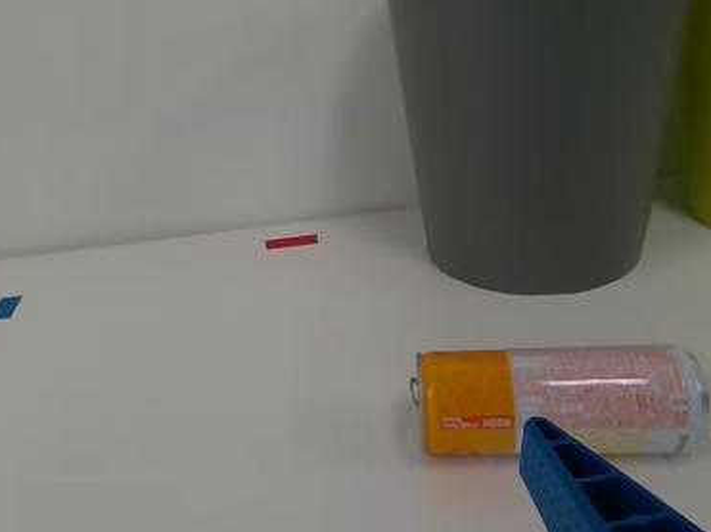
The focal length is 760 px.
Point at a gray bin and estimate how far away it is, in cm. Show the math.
Position in the image: (537, 119)
Edges: (406, 127), (672, 93)
Size in the image = √((672 − 406)² + (127 − 93)²) = 268 px
Actual size ≈ 17.0 cm
Distance = focal length × actual size ÷ size in the image = 760 × 17.0 ÷ 268 = 48.2 cm
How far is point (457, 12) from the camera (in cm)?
44.6
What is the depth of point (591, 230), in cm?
49.5
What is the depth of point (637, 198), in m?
0.50
